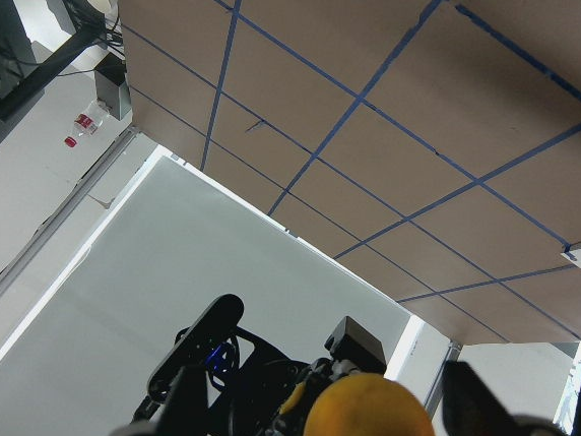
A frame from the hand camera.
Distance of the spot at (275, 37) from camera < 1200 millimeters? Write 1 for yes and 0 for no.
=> 1
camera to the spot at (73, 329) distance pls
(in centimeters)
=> about 221 centimeters
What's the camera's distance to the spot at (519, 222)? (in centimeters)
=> about 81 centimeters
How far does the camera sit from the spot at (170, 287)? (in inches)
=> about 92 inches
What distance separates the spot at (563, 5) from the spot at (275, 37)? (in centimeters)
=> about 40 centimeters
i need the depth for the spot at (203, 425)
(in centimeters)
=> about 15 centimeters
